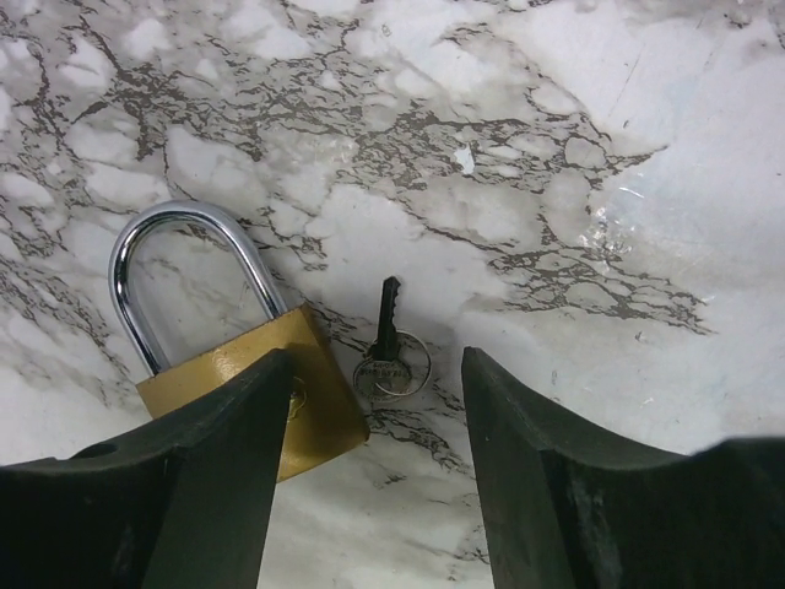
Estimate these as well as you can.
my fingertips and the thin key @ (x=385, y=350): how far apart?
Options: 2.9cm | 1.4cm
1.4cm

Estimate how much forward motion is left before the fingertips draw level with the shackle.
Options: 4.5cm | 2.4cm
4.5cm

Estimate how far the shackle sits to the left or right of the gripper tips.
Options: left by 5.8cm | right by 5.8cm
left by 5.8cm

The brass padlock within 1cm of the fingers' ends?
Options: No | Yes
No

